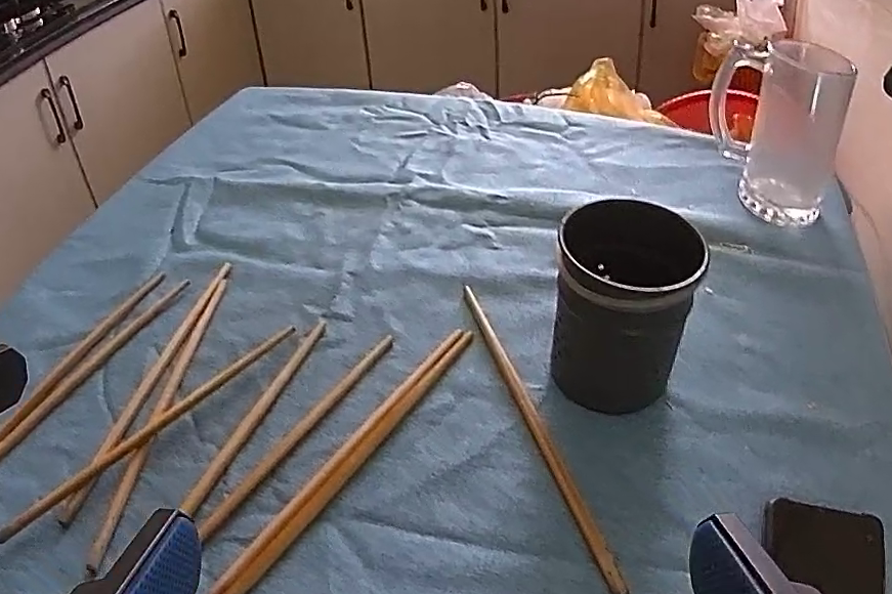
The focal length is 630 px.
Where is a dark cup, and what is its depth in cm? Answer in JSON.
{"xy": [630, 261], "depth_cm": 35.4}
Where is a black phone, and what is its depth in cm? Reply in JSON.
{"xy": [823, 548], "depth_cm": 27.7}
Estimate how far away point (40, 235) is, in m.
1.098
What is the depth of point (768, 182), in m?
0.486
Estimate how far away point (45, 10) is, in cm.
113.4
